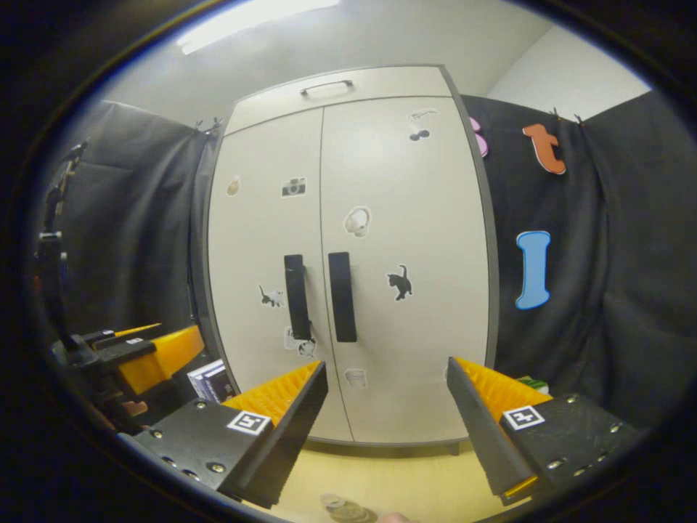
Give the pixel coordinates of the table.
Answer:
[397,472]

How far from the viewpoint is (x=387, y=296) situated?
334 mm

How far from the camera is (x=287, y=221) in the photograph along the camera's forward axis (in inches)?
14.28

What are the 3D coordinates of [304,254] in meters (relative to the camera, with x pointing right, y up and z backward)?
(-0.069, 0.012, -0.357)

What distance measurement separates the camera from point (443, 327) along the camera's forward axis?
12.33 inches

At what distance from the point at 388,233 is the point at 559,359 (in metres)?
0.928

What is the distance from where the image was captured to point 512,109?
561 mm

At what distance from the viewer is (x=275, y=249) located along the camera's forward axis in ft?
1.208

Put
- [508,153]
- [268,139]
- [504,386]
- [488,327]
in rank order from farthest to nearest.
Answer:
[508,153]
[268,139]
[488,327]
[504,386]

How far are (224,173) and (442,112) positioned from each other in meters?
0.438

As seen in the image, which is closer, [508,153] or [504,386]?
[504,386]

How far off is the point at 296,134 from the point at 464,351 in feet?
1.682

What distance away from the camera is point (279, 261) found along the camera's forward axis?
1.201ft

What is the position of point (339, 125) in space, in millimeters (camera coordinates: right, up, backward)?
(-27, 276, -350)

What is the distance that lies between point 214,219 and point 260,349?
0.295 metres

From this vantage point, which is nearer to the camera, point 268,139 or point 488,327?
point 488,327

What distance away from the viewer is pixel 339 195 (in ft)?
1.148

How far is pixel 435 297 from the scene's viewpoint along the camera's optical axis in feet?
1.037
